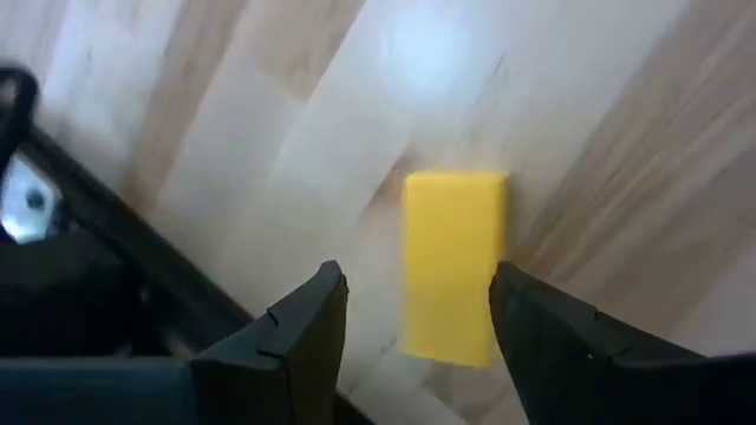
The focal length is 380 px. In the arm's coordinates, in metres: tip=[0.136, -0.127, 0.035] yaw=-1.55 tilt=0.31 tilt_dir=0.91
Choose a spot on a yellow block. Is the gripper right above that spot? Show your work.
Yellow block: at (455, 200)
Where the gripper would land: (427, 261)
Gap right in the picture ≈ 0.008 m
Gap up in the picture ≈ 0.022 m
Picture right, in the arm's axes = (cos(yaw), sin(yaw)) = (cos(-1.55), sin(-1.55)) = (0.021, -1.000)
Picture up, in the arm's axes = (-sin(yaw), cos(yaw)) = (1.000, 0.021)
Move = gap right × picture right + gap up × picture up = 0.008 × (0.021, -1.000) + 0.022 × (1.000, 0.021) = (0.022, -0.008) m
Goal = tip + move = (0.136, -0.127) + (0.022, -0.008) = (0.158, -0.135) m
Length of the move = √(0.022² + (-0.008)²) = 0.023 m
Lined up (within 0.02 m)? 0.023 ≥ 0.02, so no
